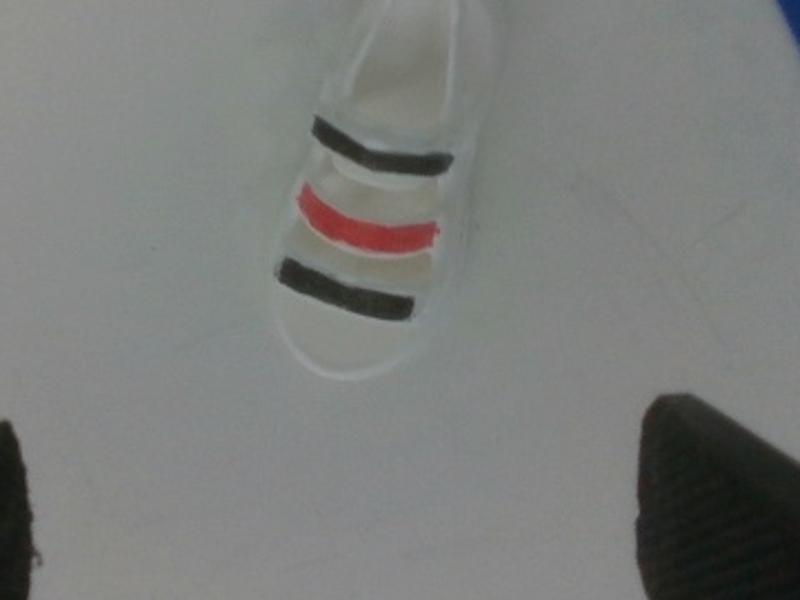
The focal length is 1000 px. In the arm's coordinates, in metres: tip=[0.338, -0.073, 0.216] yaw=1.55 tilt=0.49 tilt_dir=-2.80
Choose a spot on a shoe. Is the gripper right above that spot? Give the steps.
Shoe: at (387, 181)
Going straight down, the gripper lands at: (450, 360)
Error right in the picture ≈ -0.010 m
Error up in the picture ≈ 0.051 m
Picture right, in the arm's axes = (cos(yaw), sin(yaw)) = (cos(1.55), sin(1.55)) = (0.021, 1.000)
Picture up, in the arm's axes = (-sin(yaw), cos(yaw)) = (-1.000, 0.021)
Move = error right · picture right + error up · picture up = -0.010 · (0.021, 1.000) + 0.051 · (-1.000, 0.021) = (-0.051, -0.009) m
Goal = tip + move = (0.338, -0.073) + (-0.051, -0.009) = (0.287, -0.082) m
Distance to move = √((-0.051)² + (-0.009)²) = 0.052 m
Lined up (within 0.02 m)? 0.052 ≥ 0.02, so no
